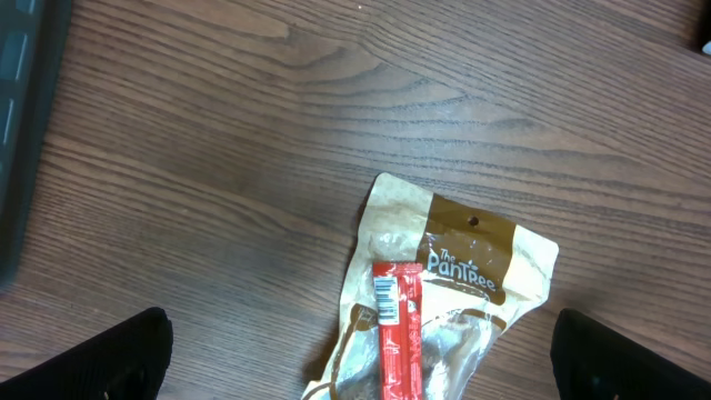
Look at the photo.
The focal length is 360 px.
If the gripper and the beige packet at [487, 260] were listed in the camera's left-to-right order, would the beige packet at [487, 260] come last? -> Yes
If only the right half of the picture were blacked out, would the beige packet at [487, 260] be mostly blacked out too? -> Yes
